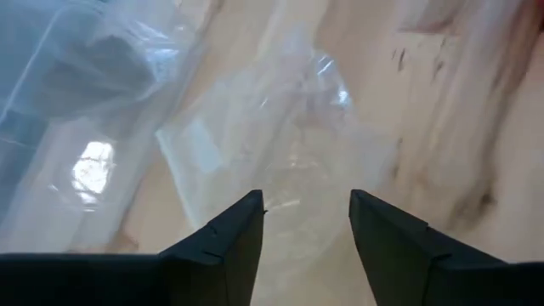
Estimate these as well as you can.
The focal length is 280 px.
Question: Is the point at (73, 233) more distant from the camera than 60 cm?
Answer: No.

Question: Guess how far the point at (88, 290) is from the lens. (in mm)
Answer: 36 mm from the camera.

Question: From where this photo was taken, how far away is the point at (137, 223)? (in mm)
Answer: Approximately 243 mm.

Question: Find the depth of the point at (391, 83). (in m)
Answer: Looks like 0.181 m.

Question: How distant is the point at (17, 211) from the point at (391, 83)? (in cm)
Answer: They're about 42.6 cm apart.

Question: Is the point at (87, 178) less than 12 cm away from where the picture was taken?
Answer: No.

